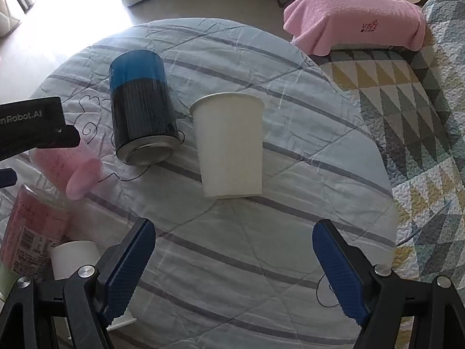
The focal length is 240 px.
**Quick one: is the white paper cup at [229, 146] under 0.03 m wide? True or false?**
False.

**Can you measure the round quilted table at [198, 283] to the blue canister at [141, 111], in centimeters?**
17 cm

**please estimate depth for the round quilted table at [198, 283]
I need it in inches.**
The round quilted table at [198, 283] sits about 8 in away.

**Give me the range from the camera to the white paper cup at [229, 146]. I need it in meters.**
Around 0.21 m.

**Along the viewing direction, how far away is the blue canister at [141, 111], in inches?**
Roughly 8 in from the viewpoint.

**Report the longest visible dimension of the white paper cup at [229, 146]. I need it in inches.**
4 in, roughly.

